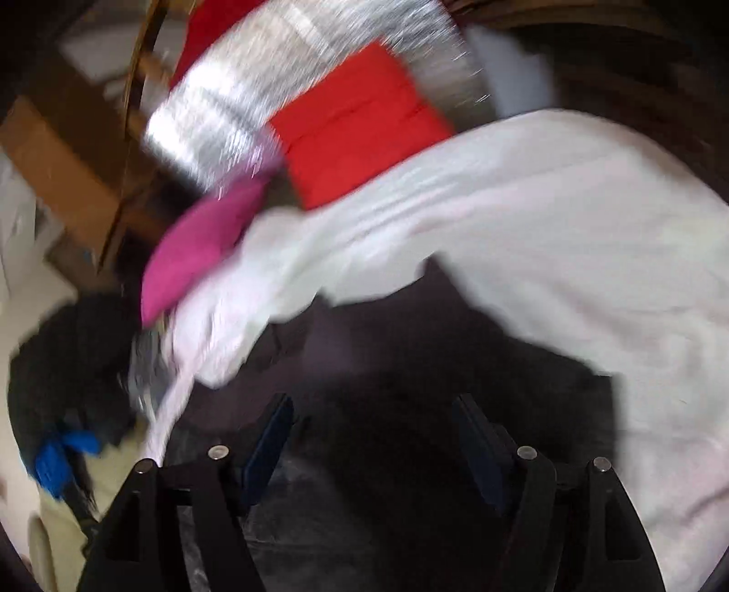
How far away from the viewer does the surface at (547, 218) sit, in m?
It's roughly 0.240 meters from the lens.
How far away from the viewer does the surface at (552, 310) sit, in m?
It's roughly 0.193 meters from the lens.
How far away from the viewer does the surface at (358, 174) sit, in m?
It's roughly 0.587 meters from the lens.
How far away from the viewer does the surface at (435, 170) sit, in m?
It's roughly 0.438 meters from the lens.
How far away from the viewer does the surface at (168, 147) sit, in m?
It's roughly 0.653 meters from the lens.
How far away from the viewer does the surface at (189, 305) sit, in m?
It's roughly 0.620 meters from the lens.
